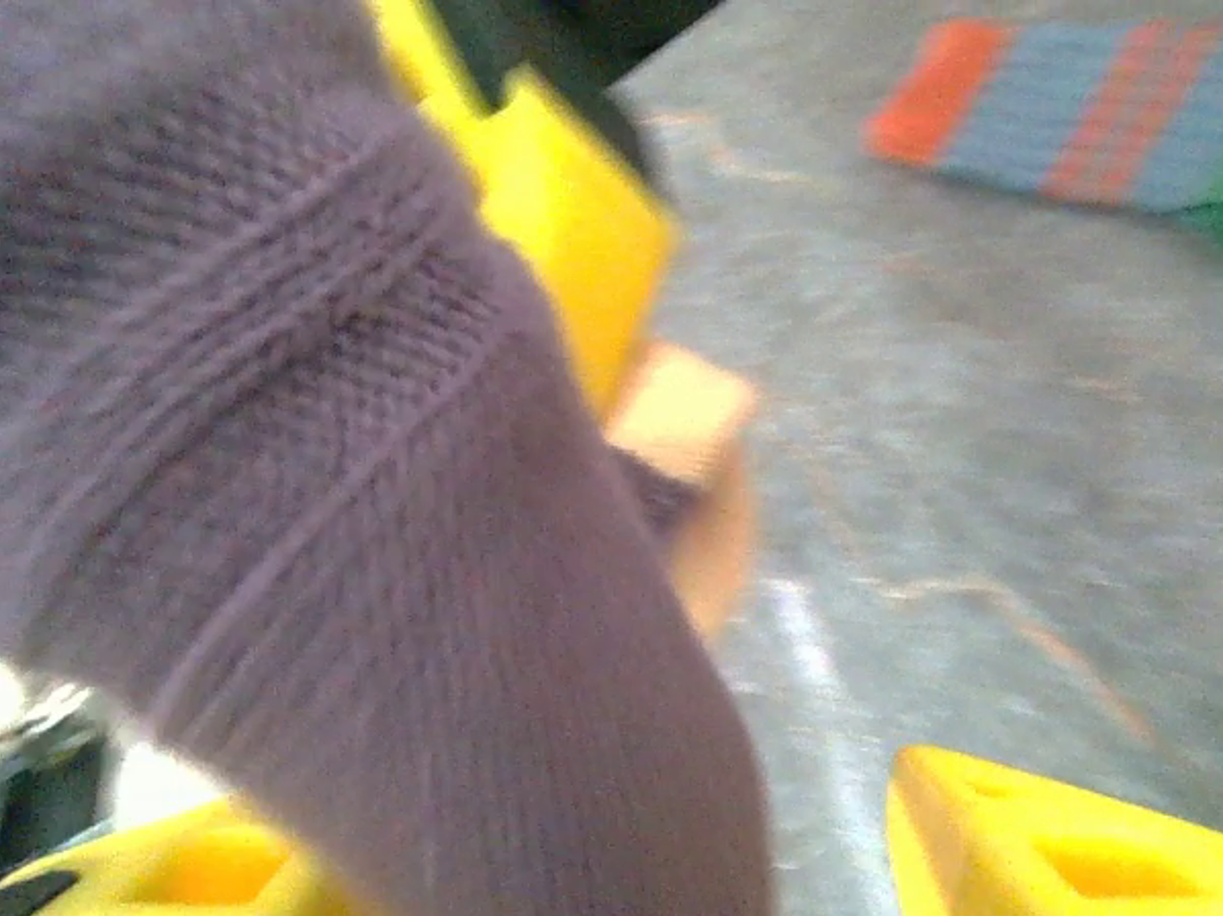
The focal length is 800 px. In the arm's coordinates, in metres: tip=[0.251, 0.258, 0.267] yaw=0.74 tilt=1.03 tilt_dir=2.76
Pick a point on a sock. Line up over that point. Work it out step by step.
Sock: pixel (1158, 117)
Spot straight below the gripper: (1086, 822)
Offset right in the picture: about 0.086 m
Offset up in the picture: about 0.266 m
Picture right, in the arm's axes = (cos(yaw), sin(yaw)) = (cos(0.74), sin(0.74)) = (0.738, 0.674)
Picture up, in the arm's axes = (-sin(yaw), cos(yaw)) = (-0.674, 0.738)
Move = offset right * picture right + offset up * picture up = 0.086 * (0.738, 0.674) + 0.266 * (-0.674, 0.738) = (-0.116, 0.254) m
Target = tip + move = (0.251, 0.258) + (-0.116, 0.254) = (0.135, 0.512) m
Distance to move = sqrt((-0.116)^2 + 0.254^2) = 0.279 m
Lined up before moving (within 0.02 m)? 0.279 >= 0.02, so no
